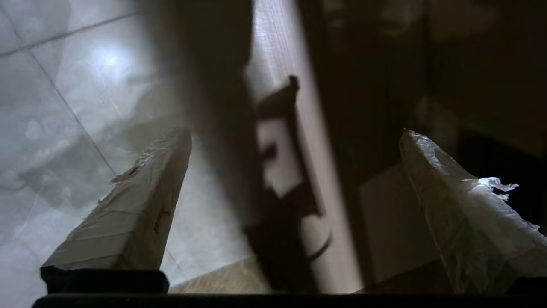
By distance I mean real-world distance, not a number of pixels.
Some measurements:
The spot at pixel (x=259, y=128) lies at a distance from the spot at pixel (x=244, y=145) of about five centimetres.
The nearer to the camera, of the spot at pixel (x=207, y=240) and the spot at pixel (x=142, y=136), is the spot at pixel (x=142, y=136).
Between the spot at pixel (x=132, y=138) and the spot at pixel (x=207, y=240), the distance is twenty-seven centimetres.
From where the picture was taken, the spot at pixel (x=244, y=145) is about fifty-two centimetres away.
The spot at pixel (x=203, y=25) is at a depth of forty-three centimetres.
